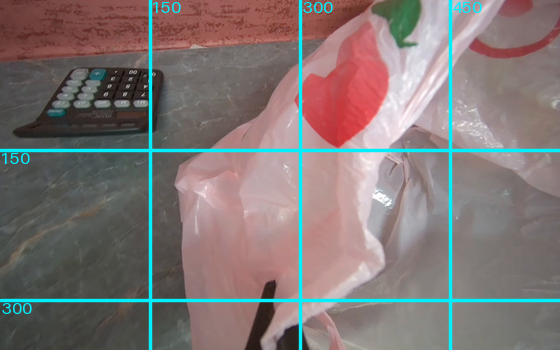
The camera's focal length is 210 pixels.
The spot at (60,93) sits 10.1 in from the camera.
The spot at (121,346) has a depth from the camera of 6.8 in.
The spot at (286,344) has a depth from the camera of 2.5 in.
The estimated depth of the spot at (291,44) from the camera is 16.5 in.
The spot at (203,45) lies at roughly 14.8 in from the camera.
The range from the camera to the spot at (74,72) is 10.9 in.
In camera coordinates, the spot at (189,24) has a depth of 14.1 in.
